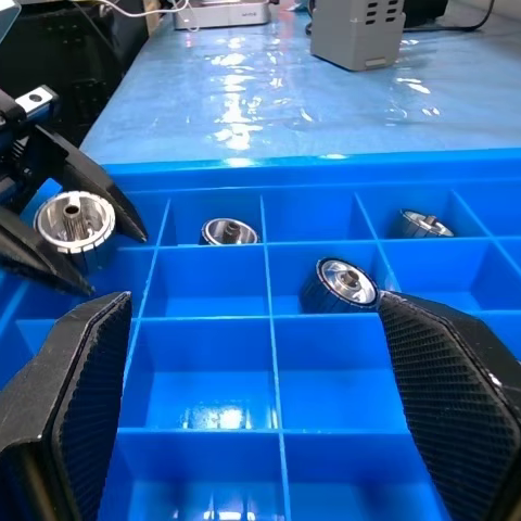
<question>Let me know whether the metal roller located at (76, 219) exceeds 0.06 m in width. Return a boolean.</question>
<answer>false</answer>
